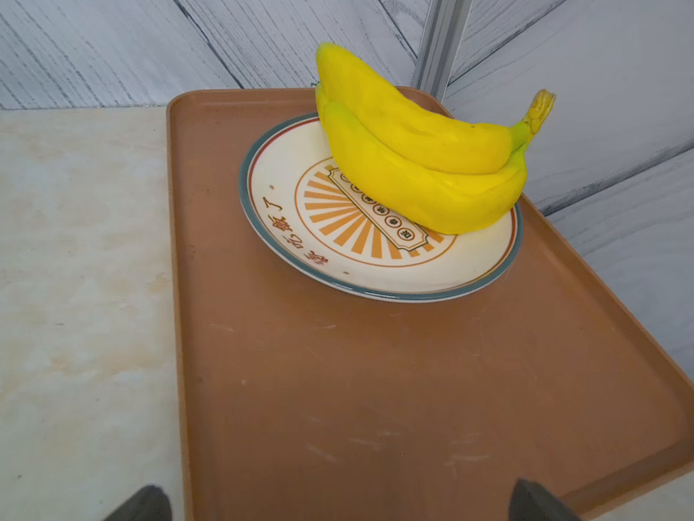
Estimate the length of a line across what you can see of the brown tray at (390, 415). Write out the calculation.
Actual size ~ 26.9 cm
Opposite edges: (177, 343), (641, 325)
Apparent size = sqrt((641 - 177)**2 + (343 - 325)**2) = 464 px
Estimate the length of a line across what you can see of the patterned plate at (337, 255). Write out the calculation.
Actual size ~ 17.5 cm
Opposite edges: (243, 164), (495, 280)
Apparent size = sqrt((495 - 243)**2 + (280 - 164)**2) = 277 px
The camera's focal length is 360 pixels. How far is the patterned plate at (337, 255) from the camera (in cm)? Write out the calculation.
Distance from the camera = focal length * actual size / apparent size = 360 * 17.5 / 277 = 22.7 cm
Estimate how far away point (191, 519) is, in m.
0.134
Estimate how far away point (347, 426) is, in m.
0.168
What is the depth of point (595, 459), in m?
0.174
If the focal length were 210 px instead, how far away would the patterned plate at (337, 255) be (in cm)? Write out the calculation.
Distance from the camera = focal length * actual size / apparent size = 210 * 17.5 / 277 = 13.3 cm
